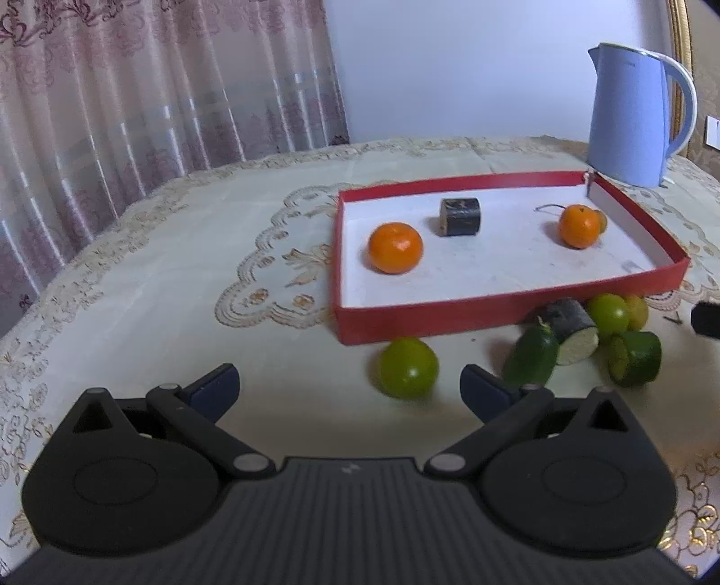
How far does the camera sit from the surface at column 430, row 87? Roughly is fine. 1.03m, roughly.
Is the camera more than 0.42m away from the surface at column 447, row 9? Yes
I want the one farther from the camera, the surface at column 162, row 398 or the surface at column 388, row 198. The surface at column 388, row 198 is the more distant one.
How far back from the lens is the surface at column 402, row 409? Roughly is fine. Depth: 0.18m.
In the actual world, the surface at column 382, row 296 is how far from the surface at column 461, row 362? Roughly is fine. I get 0.08m.
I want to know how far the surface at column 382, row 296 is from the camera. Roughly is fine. Approximately 0.25m.
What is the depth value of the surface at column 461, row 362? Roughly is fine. 0.19m from the camera.
